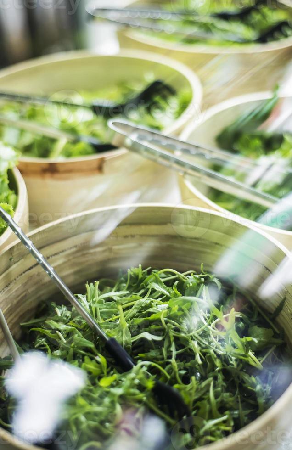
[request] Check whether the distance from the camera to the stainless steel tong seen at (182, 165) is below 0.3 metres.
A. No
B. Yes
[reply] A
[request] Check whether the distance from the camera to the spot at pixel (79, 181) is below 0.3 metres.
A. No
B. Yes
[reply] A
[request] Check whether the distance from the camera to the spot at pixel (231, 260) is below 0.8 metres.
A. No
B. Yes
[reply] B
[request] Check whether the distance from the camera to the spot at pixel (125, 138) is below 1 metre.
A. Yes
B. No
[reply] A
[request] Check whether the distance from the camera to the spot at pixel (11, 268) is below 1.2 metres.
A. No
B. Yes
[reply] B
